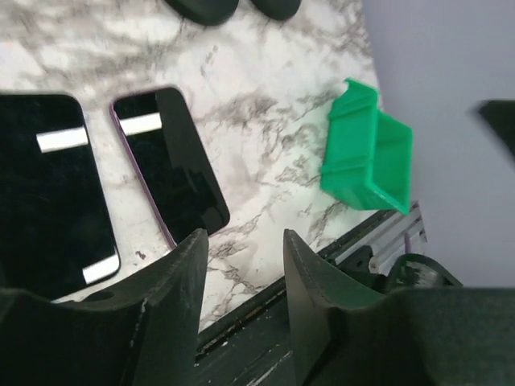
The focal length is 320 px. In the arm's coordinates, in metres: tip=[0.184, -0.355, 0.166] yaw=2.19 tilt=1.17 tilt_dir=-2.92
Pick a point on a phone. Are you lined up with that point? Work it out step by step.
Phone: at (159, 137)
Going straight down, the gripper lands at: (127, 239)
Offset right in the picture ≈ 0.019 m
Offset up in the picture ≈ 0.091 m
Picture right, in the arm's axes = (cos(yaw), sin(yaw)) = (cos(2.19), sin(2.19)) = (-0.580, 0.814)
Picture up, in the arm's axes = (-sin(yaw), cos(yaw)) = (-0.814, -0.580)
Move = offset right × picture right + offset up × picture up = 0.019 × (-0.580, 0.814) + 0.091 × (-0.814, -0.580) = (-0.085, -0.037) m
Goal = tip + move = (0.184, -0.355) + (-0.085, -0.037) = (0.099, -0.392) m
Length of the move = √((-0.085)² + (-0.037)²) = 0.093 m
Lined up (within 0.02 m)? 0.093 ≥ 0.02, so no
